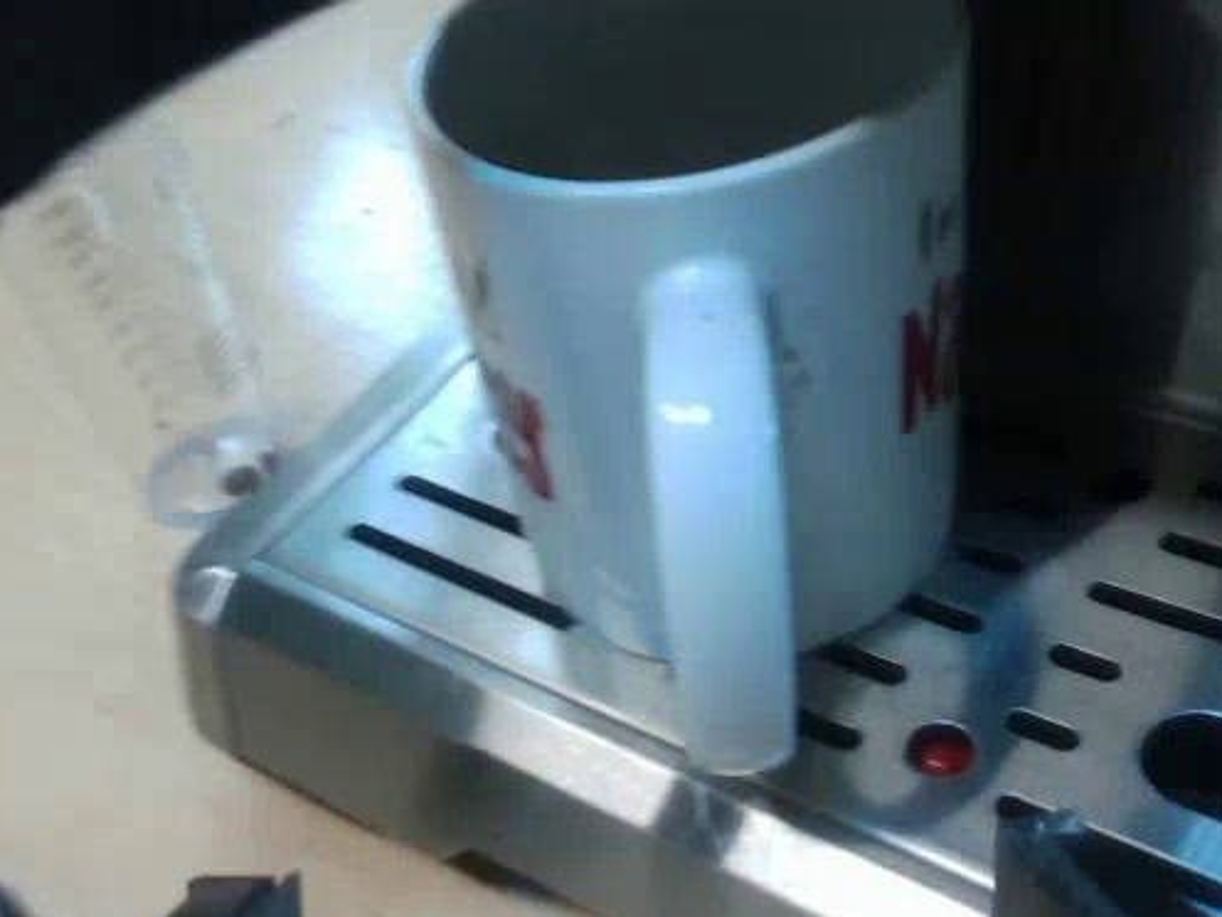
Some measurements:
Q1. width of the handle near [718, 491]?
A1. About 16 mm across.

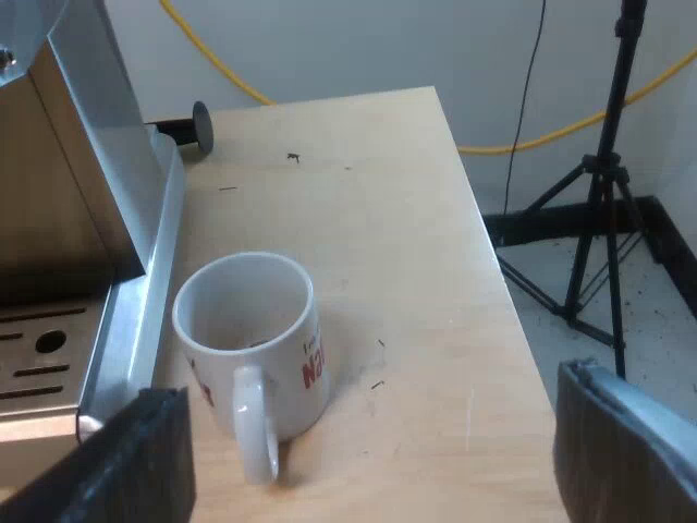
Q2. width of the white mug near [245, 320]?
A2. About 75 mm across.

